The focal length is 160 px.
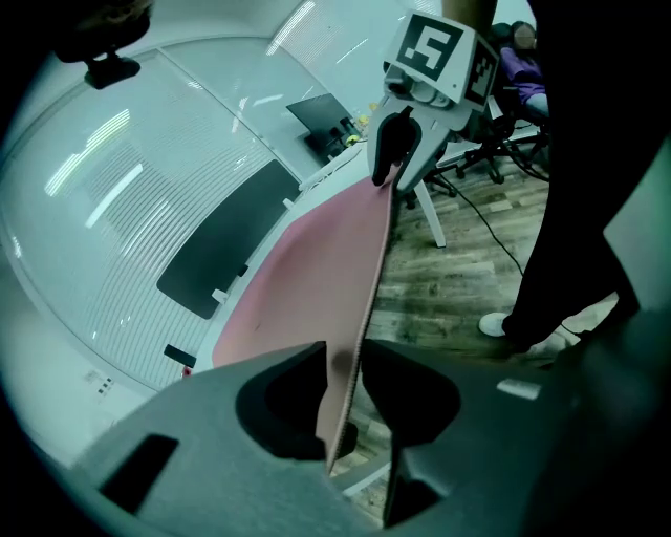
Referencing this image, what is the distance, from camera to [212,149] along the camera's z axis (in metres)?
0.511

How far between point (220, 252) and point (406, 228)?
4.250ft

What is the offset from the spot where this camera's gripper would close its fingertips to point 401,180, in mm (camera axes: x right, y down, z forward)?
(65, -154, 60)

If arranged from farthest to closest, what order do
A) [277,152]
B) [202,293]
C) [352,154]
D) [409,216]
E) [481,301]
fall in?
[409,216]
[277,152]
[481,301]
[352,154]
[202,293]

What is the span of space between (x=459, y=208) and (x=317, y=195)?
1136mm

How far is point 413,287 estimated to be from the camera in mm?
931

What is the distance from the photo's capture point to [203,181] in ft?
1.639

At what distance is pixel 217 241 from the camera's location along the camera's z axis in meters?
0.516

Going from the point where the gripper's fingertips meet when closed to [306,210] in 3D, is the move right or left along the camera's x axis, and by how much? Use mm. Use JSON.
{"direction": "left", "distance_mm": 116}

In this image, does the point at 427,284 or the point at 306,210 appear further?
the point at 427,284

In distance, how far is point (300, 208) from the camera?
0.588 meters

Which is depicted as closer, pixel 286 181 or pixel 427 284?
pixel 286 181

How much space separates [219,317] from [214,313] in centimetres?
6.2

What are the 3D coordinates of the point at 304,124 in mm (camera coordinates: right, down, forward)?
(-209, -823, 737)

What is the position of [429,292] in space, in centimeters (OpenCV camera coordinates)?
(52.0, 16.1, 85.0)

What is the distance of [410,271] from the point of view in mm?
1015

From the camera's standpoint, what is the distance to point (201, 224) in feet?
1.551

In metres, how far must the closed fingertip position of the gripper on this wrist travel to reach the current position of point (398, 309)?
0.893

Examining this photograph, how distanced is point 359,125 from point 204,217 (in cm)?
96.3

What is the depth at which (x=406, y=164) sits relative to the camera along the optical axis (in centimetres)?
15.7

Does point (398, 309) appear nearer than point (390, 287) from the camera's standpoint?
Yes

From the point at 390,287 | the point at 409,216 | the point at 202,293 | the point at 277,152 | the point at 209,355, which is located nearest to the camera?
the point at 209,355

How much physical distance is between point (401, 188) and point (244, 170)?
78.8 centimetres

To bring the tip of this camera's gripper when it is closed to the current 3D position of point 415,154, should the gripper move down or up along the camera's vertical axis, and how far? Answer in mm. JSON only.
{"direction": "up", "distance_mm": 176}

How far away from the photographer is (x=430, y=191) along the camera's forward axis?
1.346 metres

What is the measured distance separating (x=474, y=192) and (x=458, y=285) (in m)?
0.844

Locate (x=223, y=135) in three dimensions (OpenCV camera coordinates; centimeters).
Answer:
(-57.3, -63.5, 54.3)
